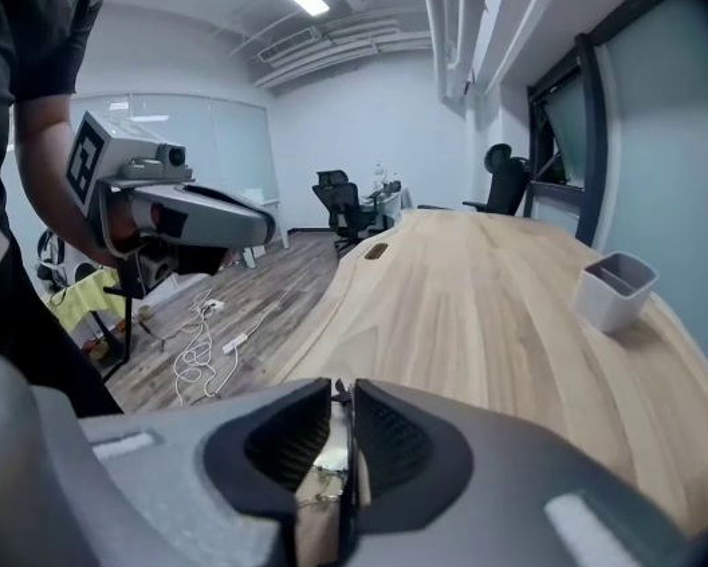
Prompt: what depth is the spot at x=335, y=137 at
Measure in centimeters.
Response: 276.7

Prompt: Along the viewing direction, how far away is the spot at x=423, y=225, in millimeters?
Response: 693

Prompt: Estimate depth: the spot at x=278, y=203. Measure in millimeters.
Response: 2774

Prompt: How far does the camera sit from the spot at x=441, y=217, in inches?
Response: 32.0

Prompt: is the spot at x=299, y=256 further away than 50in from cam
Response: Yes

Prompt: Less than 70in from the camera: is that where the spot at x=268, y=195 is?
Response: No

